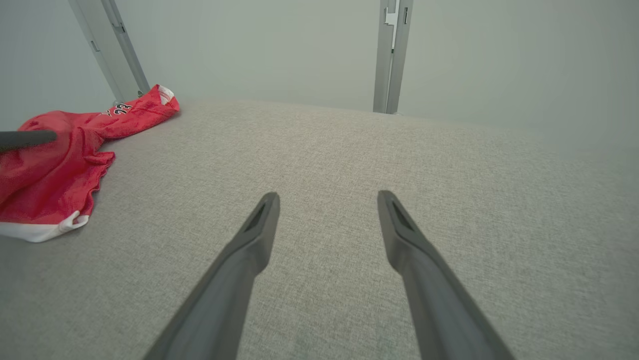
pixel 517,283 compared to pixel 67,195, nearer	pixel 517,283
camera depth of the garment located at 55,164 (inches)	10.0
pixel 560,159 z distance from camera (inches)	11.1
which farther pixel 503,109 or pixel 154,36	pixel 154,36
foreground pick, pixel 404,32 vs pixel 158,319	pixel 158,319
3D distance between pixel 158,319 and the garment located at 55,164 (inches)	8.9
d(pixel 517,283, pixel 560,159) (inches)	8.4
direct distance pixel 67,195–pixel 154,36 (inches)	35.9
